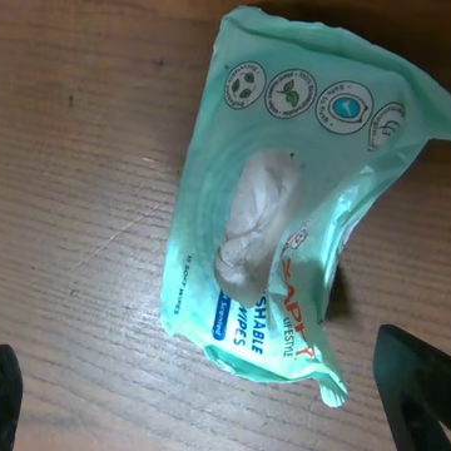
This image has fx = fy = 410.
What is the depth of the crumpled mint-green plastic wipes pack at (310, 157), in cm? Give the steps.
True size ≈ 10.9 cm
Opposite edges: (210, 358), (368, 42)
Size in the image = sqrt((368 - 210)^2 + (358 - 42)^2) = 353 px
Depth = focal length * true size / size in the image = 410 * 10.9 / 353 = 12.7 cm
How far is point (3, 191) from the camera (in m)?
0.173
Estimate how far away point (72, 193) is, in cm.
16.7
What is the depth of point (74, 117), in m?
0.159
